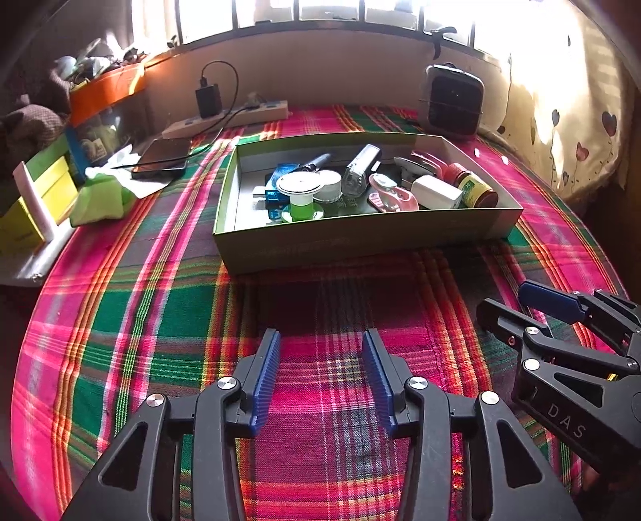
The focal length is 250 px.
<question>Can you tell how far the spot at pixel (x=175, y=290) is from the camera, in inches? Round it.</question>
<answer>6 inches</answer>
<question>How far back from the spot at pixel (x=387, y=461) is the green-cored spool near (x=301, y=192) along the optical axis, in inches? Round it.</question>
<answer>3 inches</answer>
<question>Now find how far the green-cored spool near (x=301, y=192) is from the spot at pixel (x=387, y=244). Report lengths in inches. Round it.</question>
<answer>3 inches</answer>
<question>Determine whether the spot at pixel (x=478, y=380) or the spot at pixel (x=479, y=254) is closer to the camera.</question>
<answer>the spot at pixel (x=478, y=380)</answer>
